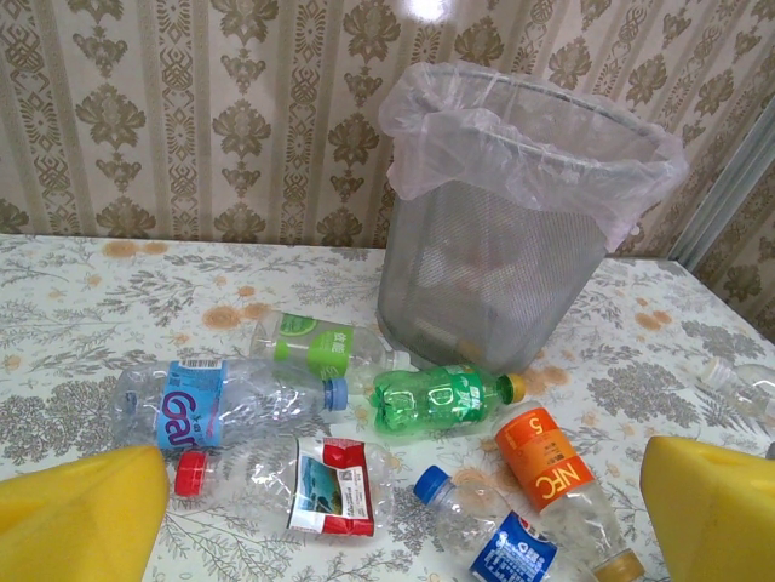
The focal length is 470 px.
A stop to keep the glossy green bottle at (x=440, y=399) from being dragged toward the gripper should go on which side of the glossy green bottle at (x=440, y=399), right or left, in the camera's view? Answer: Left.
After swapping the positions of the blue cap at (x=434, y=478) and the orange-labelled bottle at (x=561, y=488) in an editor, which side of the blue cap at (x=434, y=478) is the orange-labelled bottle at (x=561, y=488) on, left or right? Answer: Left.
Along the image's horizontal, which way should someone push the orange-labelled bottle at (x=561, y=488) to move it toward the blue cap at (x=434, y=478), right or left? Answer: Left.
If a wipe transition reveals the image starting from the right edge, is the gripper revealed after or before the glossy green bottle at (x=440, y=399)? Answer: After.
